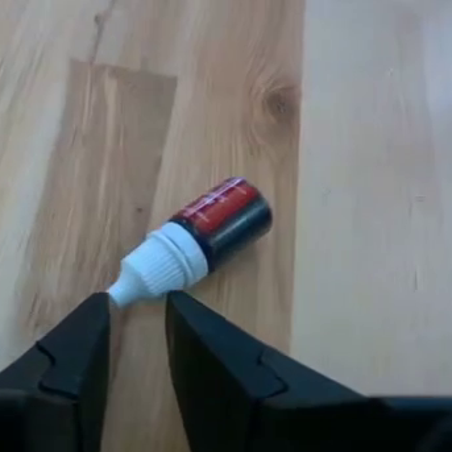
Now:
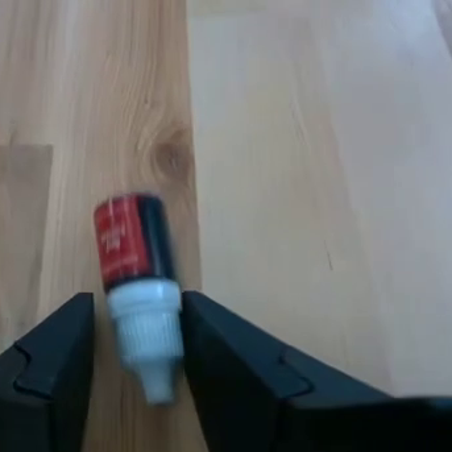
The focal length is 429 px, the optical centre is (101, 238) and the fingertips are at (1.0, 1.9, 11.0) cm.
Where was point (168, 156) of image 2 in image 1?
[277, 103]
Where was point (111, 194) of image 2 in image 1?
[225, 124]
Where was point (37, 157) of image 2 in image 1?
[163, 84]
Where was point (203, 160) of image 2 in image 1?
[308, 112]
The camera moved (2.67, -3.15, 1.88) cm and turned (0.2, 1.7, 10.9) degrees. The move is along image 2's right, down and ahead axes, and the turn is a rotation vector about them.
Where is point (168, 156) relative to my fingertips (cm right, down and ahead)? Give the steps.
Same point in image 1: (277, 103)
Lens distortion: small
Without the rotation = (277, 103) rotated by (-0.2, -1.7, -10.9) degrees = (234, 77)
Parallax in y = 77 - 156 = -79 px
Pixels from centre = 77 - 238 = -161 px
Depth = (focal length × move down - pixels from centre × move ahead) / parallax = (429 × (-3.15) - (-161) × 1.88) / (-79) = (-1351.35 - (-302.68)) / (-79) = -1048.67 / (-79) = 13.3 cm
Right of the camera = (x - centre x) × depth / focal length = (168 - 101) × 13.3 / 429 = 2.1 cm
Down from the camera = (y - centre y) × depth / focal length = (156 - 238) × 13.3 / 429 = -2.5 cm
Offset = (right, down, depth) - fingertips = (2.1, -2.5, 13.3) - (1.0, 1.9, 11.0) = (1.1, -4.4, 2.3) cm
Is that point where the fingertips would close? no
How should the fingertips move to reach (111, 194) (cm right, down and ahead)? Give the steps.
Same point in image 1: (225, 124)
Lens distortion: small
Without the rotation = (225, 124) rotated by (-0.2, -1.7, -10.9) degrees = (188, 106)
Parallax in y = 106 - 194 = -88 px
Pixels from centre = 106 - 238 = -132 px
Depth = (focal length × move down - pixels from centre × move ahead) / parallax = (429 × (-3.15) - (-132) × 1.88) / (-88) = (-1351.35 - (-248.16)) / (-88) = -1103.19 / (-88) = 12.5 cm
Right of the camera = (x - centre x) × depth / focal length = (111 - 101) × 12.5 / 429 = 0.3 cm
Down from the camera = (y - centre y) × depth / focal length = (194 - 238) × 12.5 / 429 = -1.3 cm
Offset = (right, down, depth) - fingertips = (0.3, -1.3, 12.5) - (1.0, 1.9, 11.0) = (-0.7, -3.2, 1.5) cm
Is that point where the fingertips would close? no
